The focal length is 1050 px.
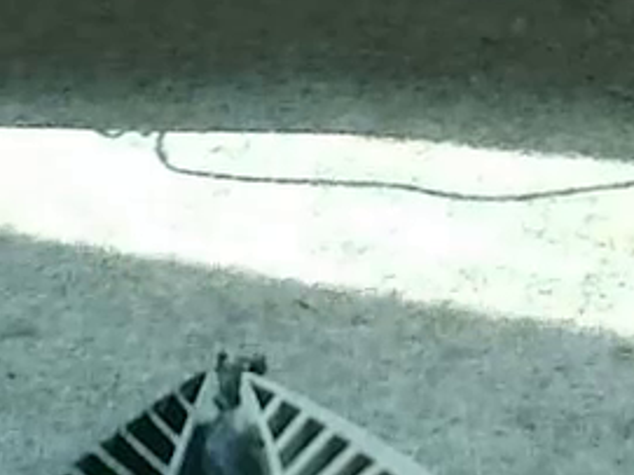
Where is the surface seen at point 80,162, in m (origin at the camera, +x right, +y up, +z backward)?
(-0.083, 0.026, -0.369)

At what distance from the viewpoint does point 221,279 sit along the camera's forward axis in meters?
0.318

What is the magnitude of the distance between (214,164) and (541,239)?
0.374ft

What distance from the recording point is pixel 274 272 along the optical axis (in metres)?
0.320

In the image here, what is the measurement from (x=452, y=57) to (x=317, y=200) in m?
0.102

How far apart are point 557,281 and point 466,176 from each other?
0.057 m

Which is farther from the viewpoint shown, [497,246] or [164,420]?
[497,246]

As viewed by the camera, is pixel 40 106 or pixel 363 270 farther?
pixel 40 106

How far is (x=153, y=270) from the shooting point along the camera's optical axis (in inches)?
12.74

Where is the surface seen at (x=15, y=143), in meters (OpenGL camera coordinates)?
(-0.110, 0.034, -0.380)

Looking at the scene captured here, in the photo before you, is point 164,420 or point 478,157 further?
point 478,157

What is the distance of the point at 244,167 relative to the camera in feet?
1.189

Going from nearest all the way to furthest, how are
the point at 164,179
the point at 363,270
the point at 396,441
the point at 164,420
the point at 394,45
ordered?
the point at 164,420 → the point at 396,441 → the point at 363,270 → the point at 164,179 → the point at 394,45

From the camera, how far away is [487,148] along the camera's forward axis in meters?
0.364

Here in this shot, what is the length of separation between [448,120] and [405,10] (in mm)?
85

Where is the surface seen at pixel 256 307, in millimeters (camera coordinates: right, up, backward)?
(-18, -20, -308)

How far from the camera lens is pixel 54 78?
41.4 cm

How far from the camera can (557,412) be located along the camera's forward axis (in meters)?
0.273

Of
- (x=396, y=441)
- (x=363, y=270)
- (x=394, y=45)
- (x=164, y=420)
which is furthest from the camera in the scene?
(x=394, y=45)

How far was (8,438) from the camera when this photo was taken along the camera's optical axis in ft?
0.901

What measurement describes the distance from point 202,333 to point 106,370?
0.029 metres

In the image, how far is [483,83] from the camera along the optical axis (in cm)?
39.8
